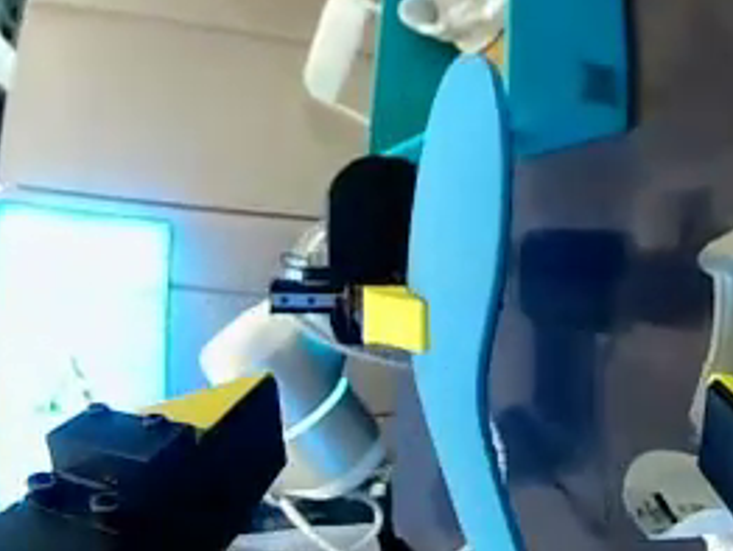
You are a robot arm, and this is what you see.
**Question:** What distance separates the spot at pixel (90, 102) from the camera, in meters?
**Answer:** 1.885

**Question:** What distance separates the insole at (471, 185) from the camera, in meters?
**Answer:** 0.215

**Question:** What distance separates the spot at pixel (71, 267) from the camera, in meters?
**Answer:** 1.747

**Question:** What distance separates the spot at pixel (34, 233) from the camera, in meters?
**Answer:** 1.702

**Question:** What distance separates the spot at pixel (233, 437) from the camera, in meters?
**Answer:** 0.099

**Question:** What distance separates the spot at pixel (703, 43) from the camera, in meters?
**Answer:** 0.409

